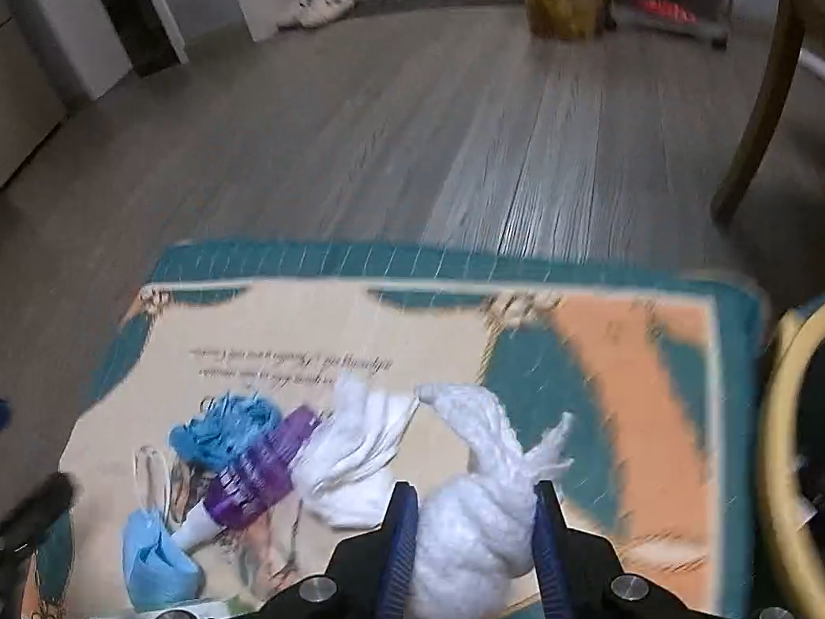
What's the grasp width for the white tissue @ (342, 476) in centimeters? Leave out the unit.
5.1
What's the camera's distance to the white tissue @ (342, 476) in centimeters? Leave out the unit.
26.2
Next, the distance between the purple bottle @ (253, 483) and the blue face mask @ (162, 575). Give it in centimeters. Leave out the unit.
8.2
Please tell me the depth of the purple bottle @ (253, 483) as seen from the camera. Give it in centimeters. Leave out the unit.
25.5
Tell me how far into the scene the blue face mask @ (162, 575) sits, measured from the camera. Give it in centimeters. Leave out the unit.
22.1
